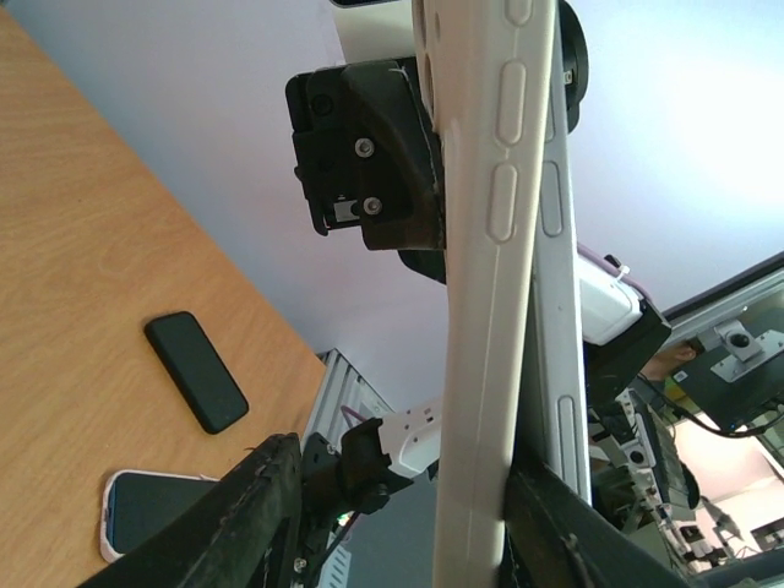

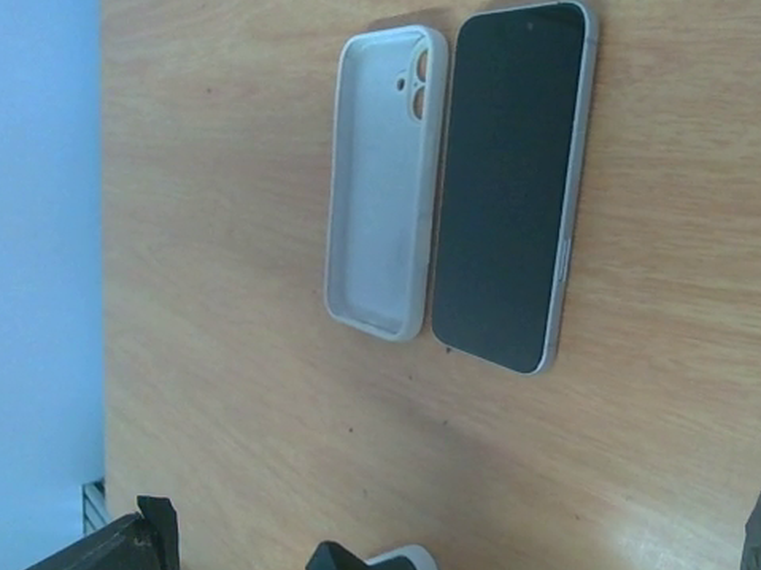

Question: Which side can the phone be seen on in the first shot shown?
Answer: left

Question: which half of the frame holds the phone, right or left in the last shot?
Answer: right

